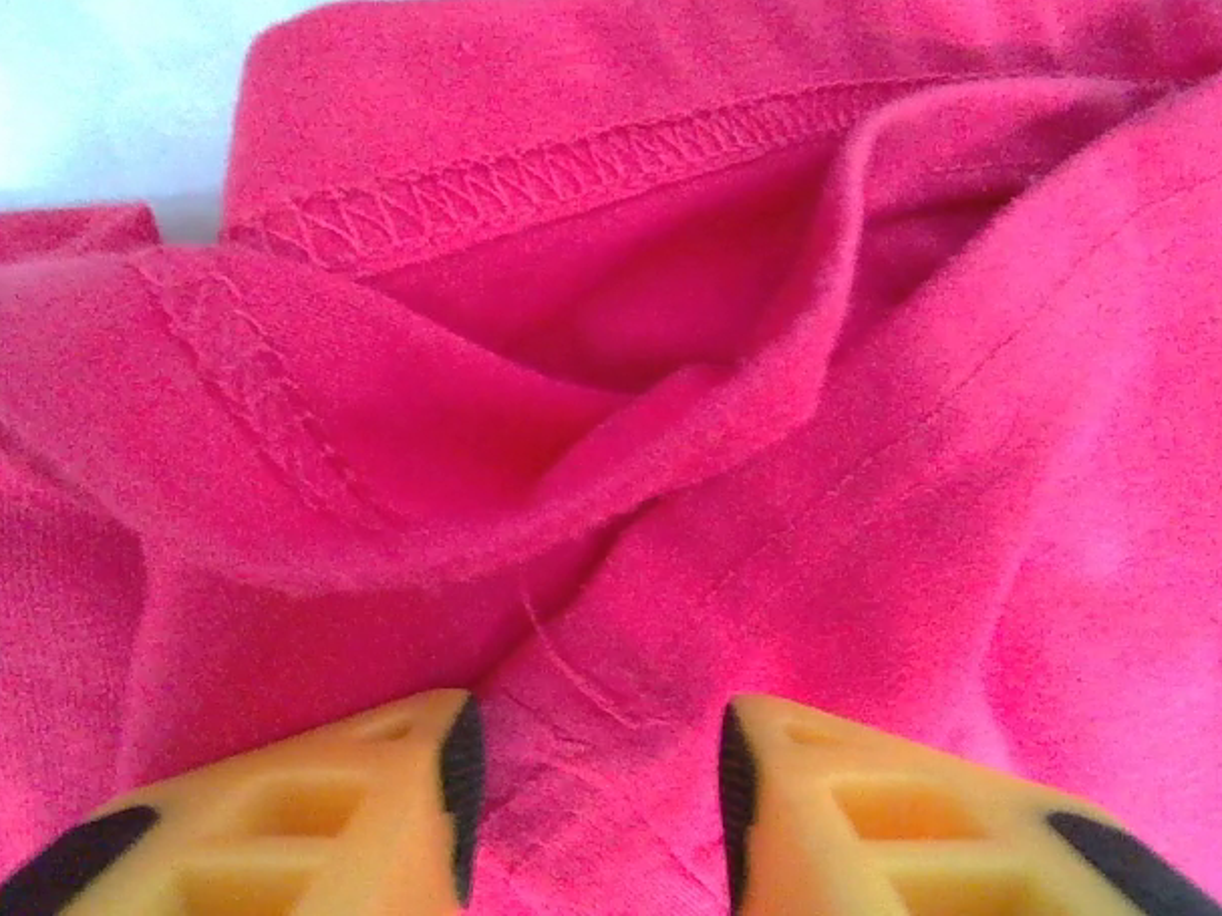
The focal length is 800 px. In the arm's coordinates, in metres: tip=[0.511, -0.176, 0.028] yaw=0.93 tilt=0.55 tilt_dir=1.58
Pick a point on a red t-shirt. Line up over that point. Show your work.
Red t-shirt: at (770, 355)
Going straight down, the gripper lands at: (599, 728)
Gap right in the picture: about 0.016 m
Gap up in the picture: about 0.044 m
Picture right, in the arm's axes = (cos(yaw), sin(yaw)) = (cos(0.93), sin(0.93)) = (0.598, 0.802)
Picture up, in the arm's axes = (-sin(yaw), cos(yaw)) = (-0.802, 0.598)
Move = gap right * picture right + gap up * picture up = 0.016 * (0.598, 0.802) + 0.044 * (-0.802, 0.598) = (-0.026, 0.039) m
Target = tip + move = (0.511, -0.176) + (-0.026, 0.039) = (0.485, -0.137) m
Length of the move = sqrt((-0.026)^2 + 0.039^2) = 0.047 m
Lined up before the move (within 0.02 m)? 0.047 >= 0.02, so no
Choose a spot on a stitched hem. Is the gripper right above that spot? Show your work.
Stitched hem: at (566, 164)
Going straight down, the gripper lands at: (599, 728)
Gap right in the picture: about -0.003 m
Gap up in the picture: about 0.065 m
Picture right, in the arm's axes = (cos(yaw), sin(yaw)) = (cos(0.93), sin(0.93)) = (0.598, 0.802)
Picture up, in the arm's axes = (-sin(yaw), cos(yaw)) = (-0.802, 0.598)
Move = gap right * picture right + gap up * picture up = -0.003 * (0.598, 0.802) + 0.065 * (-0.802, 0.598) = (-0.054, 0.036) m
Target = tip + move = (0.511, -0.176) + (-0.054, 0.036) = (0.457, -0.140) m
Length of the move = sqrt((-0.054)^2 + 0.036^2) = 0.065 m
Lined up (within 0.02 m)? 0.065 >= 0.02, so no
